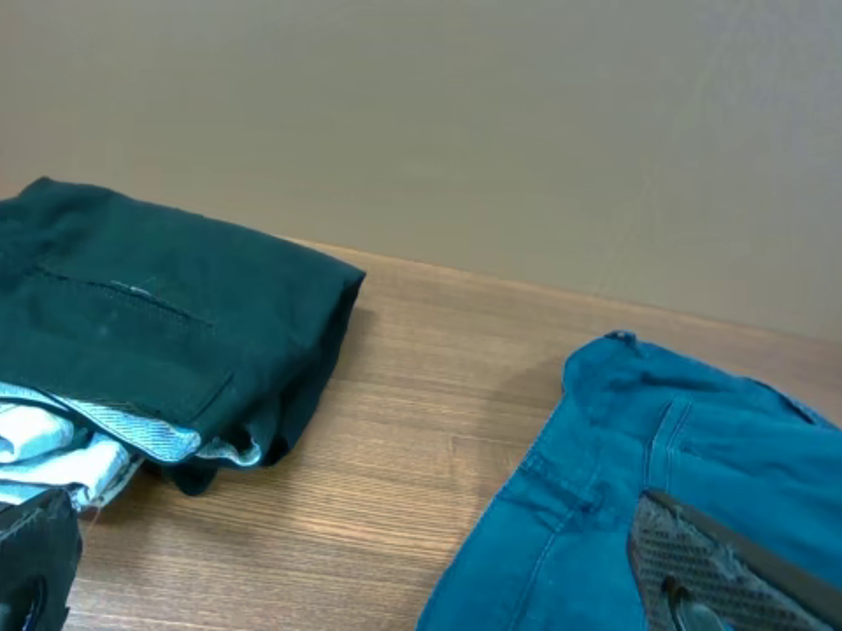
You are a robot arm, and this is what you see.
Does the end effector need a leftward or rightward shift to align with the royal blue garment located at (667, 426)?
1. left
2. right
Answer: 2
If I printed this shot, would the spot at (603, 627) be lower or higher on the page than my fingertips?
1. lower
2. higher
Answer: 1
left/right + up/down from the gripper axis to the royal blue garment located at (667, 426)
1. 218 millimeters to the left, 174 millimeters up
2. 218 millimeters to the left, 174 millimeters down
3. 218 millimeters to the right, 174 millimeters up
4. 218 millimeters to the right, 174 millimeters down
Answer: 4
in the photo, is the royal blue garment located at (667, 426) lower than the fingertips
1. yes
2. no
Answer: 2
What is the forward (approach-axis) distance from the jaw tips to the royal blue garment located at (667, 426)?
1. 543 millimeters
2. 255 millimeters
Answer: 2
